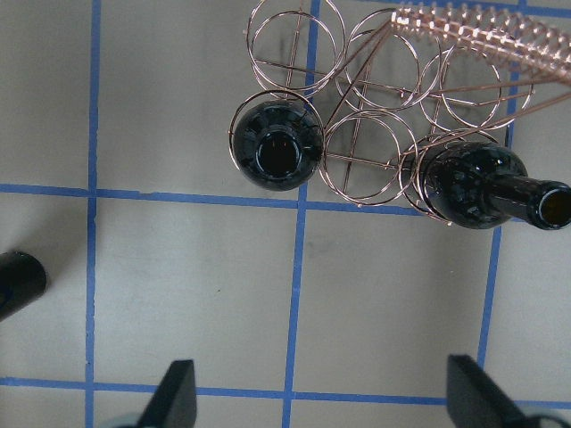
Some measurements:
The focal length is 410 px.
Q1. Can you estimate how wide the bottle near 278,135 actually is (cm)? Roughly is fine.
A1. 7

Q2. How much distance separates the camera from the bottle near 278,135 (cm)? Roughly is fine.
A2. 22

